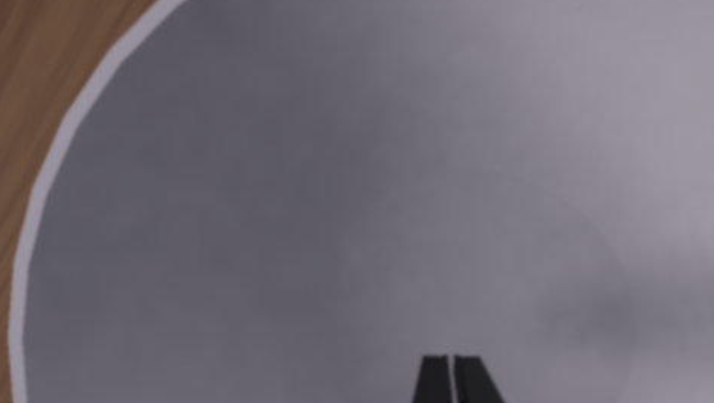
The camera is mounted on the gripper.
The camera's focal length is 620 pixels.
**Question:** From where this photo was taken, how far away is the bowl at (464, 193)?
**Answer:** About 13.9 cm.

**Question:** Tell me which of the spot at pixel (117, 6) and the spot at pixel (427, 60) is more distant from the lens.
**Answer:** That's the spot at pixel (117, 6).

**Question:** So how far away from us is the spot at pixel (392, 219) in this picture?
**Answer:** About 14.4 cm from the camera.

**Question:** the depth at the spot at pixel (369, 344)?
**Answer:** Looks like 15.0 cm.

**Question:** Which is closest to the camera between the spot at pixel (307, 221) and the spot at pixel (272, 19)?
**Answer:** Should be the spot at pixel (272, 19).

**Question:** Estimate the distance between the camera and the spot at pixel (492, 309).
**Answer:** It's roughly 14.2 cm from the lens.

